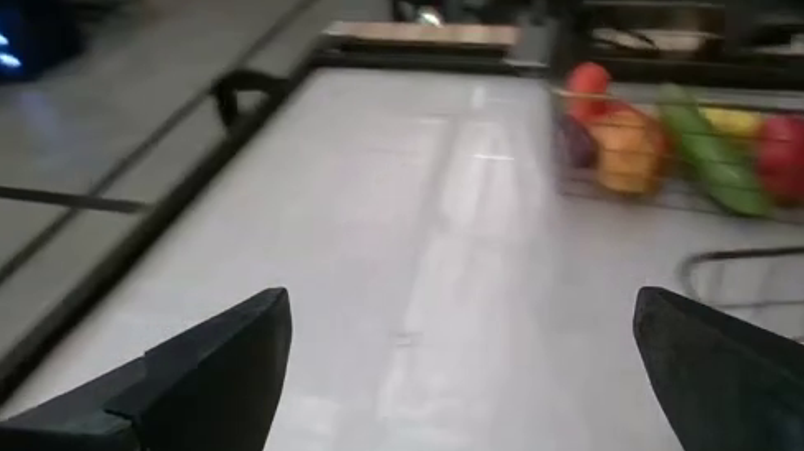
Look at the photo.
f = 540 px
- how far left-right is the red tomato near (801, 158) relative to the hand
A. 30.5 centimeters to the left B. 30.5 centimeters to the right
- B.
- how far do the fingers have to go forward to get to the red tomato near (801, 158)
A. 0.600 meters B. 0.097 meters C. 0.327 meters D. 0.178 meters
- C.
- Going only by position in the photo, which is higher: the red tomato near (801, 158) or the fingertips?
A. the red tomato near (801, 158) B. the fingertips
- A.
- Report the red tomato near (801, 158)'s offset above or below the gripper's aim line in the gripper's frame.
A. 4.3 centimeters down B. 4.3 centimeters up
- A.
